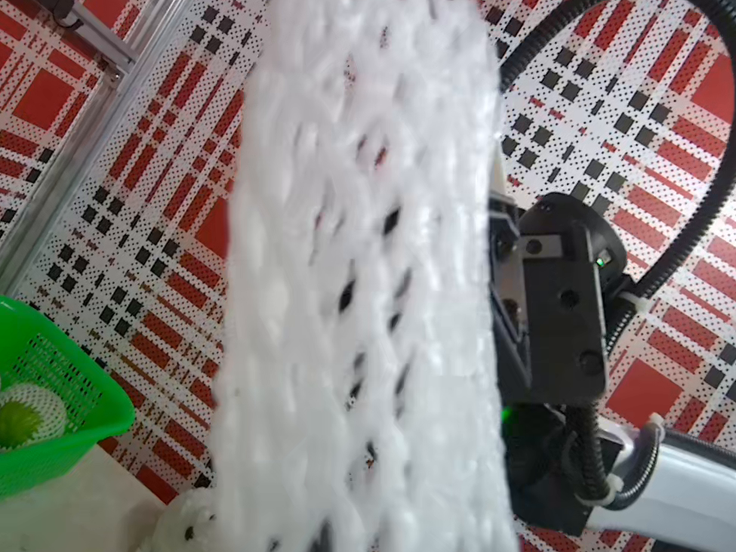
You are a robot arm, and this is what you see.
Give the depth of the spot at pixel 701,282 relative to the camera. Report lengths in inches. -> 28.1in
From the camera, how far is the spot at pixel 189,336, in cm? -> 73.7cm
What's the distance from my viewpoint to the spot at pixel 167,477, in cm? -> 73.2cm
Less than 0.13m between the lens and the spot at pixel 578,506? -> nope
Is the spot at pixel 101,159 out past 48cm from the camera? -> yep
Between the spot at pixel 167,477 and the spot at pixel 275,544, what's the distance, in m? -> 0.760m
